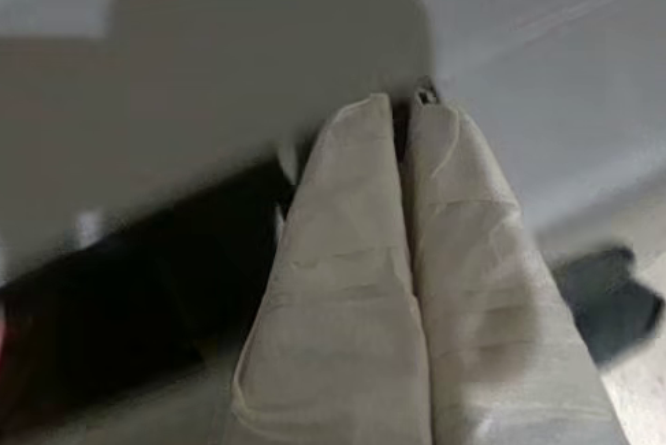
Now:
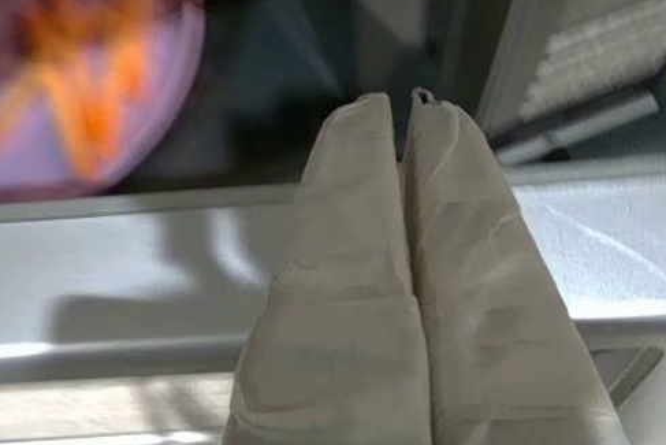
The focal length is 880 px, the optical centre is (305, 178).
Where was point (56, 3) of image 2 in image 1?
out of view
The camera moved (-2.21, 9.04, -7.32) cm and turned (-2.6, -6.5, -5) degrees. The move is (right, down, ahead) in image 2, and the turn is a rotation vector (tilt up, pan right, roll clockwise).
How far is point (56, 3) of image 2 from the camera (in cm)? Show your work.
Match in image 1: out of view, so can't triangulate
Depth ≈ 40.4 cm
